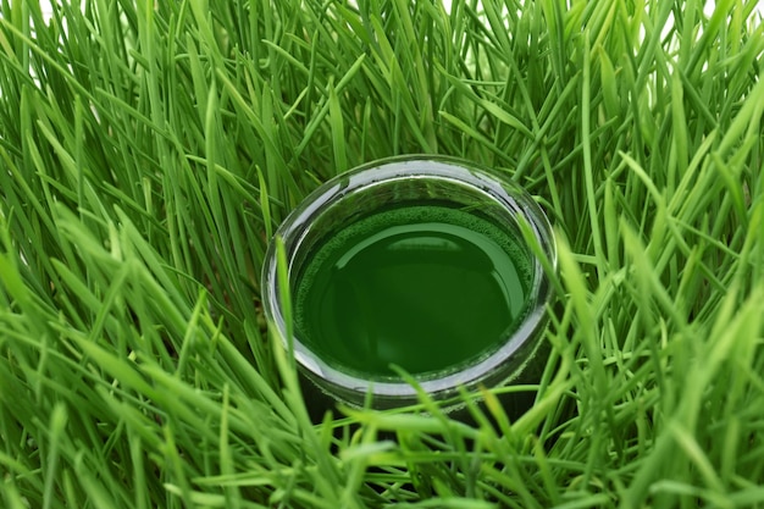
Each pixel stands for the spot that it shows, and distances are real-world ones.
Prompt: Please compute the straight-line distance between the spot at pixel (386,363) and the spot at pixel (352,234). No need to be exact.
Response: 0.04 metres.

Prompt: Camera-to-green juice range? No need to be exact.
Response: 0.29 metres.

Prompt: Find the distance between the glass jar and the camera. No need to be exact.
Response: 0.29 metres.

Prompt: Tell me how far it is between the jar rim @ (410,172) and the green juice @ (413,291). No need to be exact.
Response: 0.03 metres.

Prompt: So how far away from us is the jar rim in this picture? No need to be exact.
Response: 0.29 metres.

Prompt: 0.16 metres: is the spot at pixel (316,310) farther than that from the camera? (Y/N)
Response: Y.

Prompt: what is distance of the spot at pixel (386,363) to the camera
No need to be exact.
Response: 0.27 metres.

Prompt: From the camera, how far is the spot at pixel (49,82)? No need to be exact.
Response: 0.28 metres.

